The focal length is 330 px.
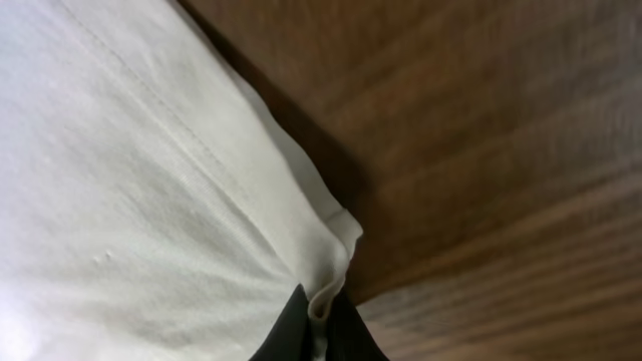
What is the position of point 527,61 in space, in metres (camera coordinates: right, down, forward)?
(0.039, -0.022, 0.060)

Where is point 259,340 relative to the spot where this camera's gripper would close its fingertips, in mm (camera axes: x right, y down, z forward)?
(-20, 22, 19)

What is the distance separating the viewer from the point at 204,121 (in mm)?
82

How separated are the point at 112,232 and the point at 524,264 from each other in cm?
12.1

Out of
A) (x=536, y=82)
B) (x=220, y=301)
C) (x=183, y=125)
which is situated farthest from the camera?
(x=220, y=301)

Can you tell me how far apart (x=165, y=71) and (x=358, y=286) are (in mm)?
76

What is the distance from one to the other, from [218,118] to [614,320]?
0.108m

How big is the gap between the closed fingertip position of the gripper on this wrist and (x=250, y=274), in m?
0.022

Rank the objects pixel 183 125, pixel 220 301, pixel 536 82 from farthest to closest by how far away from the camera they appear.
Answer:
pixel 220 301 → pixel 183 125 → pixel 536 82

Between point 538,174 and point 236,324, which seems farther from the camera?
point 236,324

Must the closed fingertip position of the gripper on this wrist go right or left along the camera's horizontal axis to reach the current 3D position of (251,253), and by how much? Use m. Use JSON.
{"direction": "left", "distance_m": 0.019}

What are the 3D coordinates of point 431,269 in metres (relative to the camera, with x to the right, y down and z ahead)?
(0.029, 0.023, 0.084)

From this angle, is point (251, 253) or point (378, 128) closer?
point (378, 128)

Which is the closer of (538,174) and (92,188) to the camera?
(538,174)

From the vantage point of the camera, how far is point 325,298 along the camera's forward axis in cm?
8.3

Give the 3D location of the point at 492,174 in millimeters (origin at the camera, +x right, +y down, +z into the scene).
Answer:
(38, -1, 70)

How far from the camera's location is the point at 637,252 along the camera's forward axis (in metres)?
0.070

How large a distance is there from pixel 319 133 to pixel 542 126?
0.046 meters

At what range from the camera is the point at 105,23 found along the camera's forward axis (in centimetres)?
7.8

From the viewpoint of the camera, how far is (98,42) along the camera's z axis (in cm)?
8.1

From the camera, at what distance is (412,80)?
6.6 cm

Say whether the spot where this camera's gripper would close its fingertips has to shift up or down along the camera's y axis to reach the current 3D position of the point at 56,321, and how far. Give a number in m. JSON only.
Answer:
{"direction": "down", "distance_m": 0.027}

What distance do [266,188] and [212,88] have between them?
2.8cm

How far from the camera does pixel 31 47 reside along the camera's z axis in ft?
0.282

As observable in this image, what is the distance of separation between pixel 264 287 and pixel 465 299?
0.188 ft

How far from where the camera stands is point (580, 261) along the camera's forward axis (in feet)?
0.242

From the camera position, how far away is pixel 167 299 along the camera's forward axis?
115 millimetres
